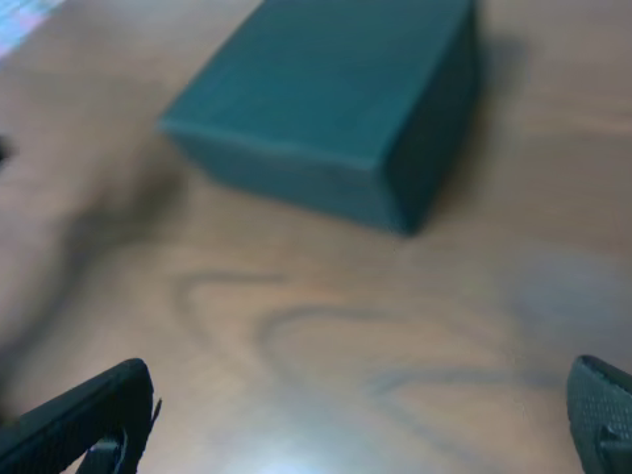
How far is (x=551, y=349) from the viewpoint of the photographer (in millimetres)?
234

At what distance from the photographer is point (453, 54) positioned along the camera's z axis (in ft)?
0.929

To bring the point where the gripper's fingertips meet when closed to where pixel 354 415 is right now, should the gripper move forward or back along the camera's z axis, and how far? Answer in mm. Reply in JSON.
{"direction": "forward", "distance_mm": 165}

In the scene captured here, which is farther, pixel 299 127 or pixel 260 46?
pixel 260 46

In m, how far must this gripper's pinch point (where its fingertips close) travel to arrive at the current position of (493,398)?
0.177

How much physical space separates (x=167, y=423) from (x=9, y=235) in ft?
1.111

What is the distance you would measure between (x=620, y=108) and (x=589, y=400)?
302mm

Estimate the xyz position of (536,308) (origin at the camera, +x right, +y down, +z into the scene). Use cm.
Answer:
(13.4, 4.4, 24.9)

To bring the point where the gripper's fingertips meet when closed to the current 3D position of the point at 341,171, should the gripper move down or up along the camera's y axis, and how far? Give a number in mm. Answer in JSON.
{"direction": "up", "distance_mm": 74}

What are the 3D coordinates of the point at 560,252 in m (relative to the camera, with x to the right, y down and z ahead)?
(0.156, 0.010, 0.260)

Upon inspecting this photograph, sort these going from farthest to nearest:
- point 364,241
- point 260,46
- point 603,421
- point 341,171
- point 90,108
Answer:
point 90,108, point 260,46, point 364,241, point 341,171, point 603,421

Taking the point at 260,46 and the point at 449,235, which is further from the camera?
the point at 260,46

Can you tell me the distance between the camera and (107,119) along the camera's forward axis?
0.561 m

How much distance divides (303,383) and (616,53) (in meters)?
0.351

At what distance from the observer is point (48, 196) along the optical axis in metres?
0.519

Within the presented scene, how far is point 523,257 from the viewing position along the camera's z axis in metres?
0.268

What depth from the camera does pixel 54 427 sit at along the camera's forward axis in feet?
0.234

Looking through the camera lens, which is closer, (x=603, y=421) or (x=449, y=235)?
(x=603, y=421)

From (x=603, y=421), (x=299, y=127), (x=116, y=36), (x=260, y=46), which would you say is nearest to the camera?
(x=603, y=421)

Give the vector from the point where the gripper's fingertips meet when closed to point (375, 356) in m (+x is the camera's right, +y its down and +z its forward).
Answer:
(0.031, 0.042, 0.178)

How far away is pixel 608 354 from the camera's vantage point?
22.1cm

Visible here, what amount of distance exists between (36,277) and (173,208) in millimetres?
159

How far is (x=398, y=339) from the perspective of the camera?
0.273 metres

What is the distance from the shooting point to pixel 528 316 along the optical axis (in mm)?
248

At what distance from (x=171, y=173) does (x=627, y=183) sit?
40.2 centimetres

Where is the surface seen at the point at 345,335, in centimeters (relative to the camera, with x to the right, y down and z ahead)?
(2.1, 6.6, 28.8)

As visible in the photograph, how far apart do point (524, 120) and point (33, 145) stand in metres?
0.606
